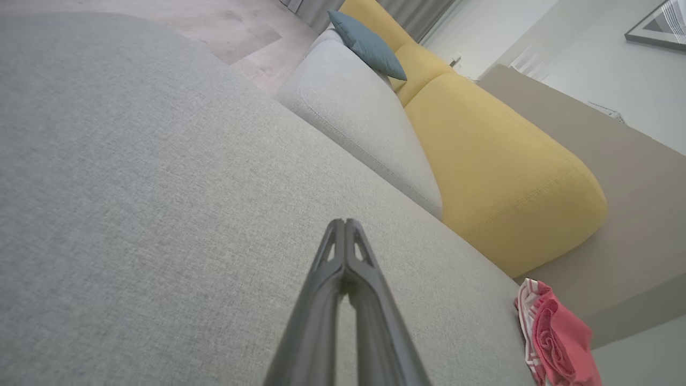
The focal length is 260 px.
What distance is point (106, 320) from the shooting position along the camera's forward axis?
0.13m

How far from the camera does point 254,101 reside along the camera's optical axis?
0.36 metres

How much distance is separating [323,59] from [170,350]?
0.98 m

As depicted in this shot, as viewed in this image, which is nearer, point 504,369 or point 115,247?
point 115,247

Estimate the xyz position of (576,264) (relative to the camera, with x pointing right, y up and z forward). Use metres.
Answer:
(0.694, -0.177, 0.751)

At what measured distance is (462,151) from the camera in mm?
938

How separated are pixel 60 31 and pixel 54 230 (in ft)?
0.73

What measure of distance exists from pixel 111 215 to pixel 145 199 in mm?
22

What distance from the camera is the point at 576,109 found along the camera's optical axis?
3.334 feet

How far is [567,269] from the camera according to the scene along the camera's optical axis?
2.505ft

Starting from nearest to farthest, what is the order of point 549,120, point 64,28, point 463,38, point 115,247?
point 115,247, point 64,28, point 549,120, point 463,38

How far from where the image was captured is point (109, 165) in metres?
0.17

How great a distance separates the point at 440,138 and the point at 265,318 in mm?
1092

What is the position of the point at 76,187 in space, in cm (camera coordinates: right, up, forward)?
(-15.9, 1.0, 14.9)

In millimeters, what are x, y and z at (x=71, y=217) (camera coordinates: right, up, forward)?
(-152, -7, 139)

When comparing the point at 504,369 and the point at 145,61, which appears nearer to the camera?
the point at 145,61

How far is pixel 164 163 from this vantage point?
0.20 m

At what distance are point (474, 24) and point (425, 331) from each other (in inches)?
110.02

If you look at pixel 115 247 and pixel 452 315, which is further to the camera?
pixel 452 315

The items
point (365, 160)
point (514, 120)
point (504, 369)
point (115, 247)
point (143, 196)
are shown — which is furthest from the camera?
point (514, 120)

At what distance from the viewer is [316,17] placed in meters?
3.13

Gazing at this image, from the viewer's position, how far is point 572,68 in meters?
1.46

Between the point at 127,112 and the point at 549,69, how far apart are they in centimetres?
219.1
